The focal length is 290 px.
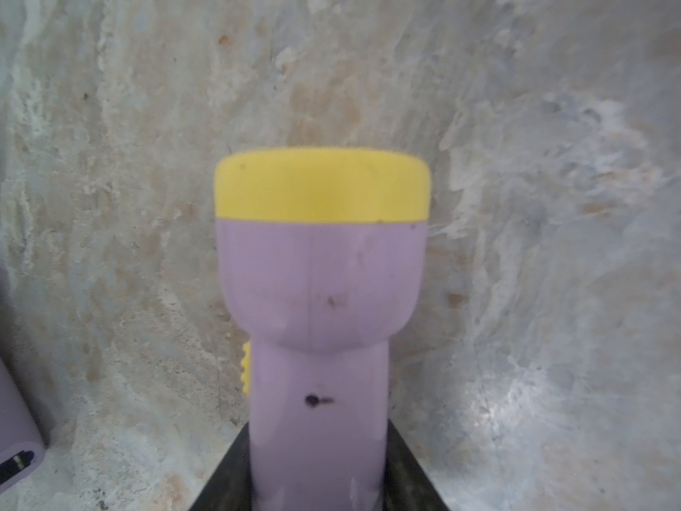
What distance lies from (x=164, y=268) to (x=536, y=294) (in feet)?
0.392

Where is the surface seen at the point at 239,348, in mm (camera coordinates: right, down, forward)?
(-36, 31, 98)

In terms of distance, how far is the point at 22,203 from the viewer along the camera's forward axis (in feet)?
0.348

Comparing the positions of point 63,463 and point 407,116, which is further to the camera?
point 63,463

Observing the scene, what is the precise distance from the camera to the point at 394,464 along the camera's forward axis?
0.229 feet

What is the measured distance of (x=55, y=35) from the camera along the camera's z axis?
9.6 cm

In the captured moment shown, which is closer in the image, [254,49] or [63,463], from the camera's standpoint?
[254,49]

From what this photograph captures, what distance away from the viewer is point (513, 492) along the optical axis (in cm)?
9.0

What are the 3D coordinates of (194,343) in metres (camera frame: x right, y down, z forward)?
(-0.055, 0.031, 0.101)

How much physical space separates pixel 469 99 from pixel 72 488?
0.717 ft

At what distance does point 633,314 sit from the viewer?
0.264 feet

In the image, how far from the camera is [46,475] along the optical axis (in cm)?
12.2

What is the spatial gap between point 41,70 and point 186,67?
0.060 metres

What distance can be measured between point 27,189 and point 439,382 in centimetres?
16.7

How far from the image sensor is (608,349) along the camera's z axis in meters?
0.082

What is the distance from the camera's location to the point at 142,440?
110mm

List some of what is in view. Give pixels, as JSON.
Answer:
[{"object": "purple flashlight", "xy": [319, 273]}]
